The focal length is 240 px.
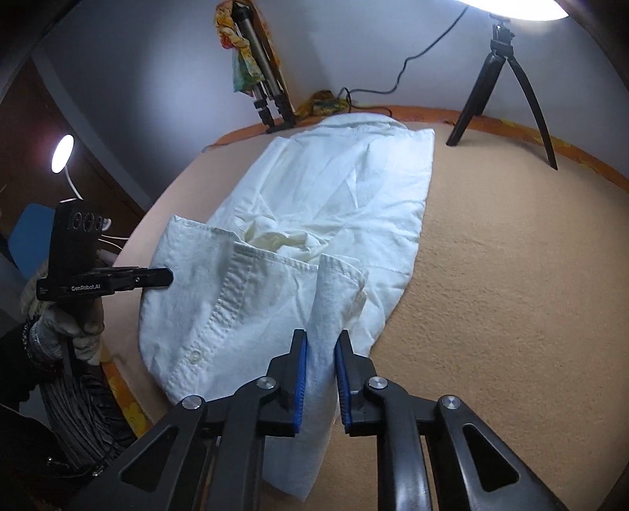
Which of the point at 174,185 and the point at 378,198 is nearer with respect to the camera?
the point at 378,198

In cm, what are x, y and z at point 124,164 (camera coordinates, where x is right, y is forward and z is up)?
(-131.1, 115.4, 72.8)

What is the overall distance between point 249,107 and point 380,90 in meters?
0.341

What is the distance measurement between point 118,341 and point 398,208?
41.6cm

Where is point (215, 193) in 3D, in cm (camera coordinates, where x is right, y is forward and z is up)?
(-17.3, 37.7, 13.4)

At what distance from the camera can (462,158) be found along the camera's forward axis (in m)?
0.235

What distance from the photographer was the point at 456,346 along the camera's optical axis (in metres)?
0.144

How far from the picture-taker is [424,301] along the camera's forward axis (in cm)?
17.0

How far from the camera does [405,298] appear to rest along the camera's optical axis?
6.93 inches

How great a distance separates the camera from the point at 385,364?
0.509 feet

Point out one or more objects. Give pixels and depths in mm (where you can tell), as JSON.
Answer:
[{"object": "folded tripod", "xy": [267, 90], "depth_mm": 383}, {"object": "shirt", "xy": [334, 188], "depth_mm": 260}, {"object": "small black tripod", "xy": [488, 75]}, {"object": "cable", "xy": [412, 57]}]

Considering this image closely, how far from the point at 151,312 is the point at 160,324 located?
0.064ft

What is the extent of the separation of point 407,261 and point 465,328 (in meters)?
0.068

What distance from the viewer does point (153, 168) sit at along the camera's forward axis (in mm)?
1026

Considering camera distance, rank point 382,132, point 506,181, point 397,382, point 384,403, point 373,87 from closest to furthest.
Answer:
point 384,403
point 397,382
point 506,181
point 382,132
point 373,87

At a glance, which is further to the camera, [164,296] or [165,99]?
[165,99]

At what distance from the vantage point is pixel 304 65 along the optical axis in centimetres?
35.3

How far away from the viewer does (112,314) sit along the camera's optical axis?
31.8 centimetres
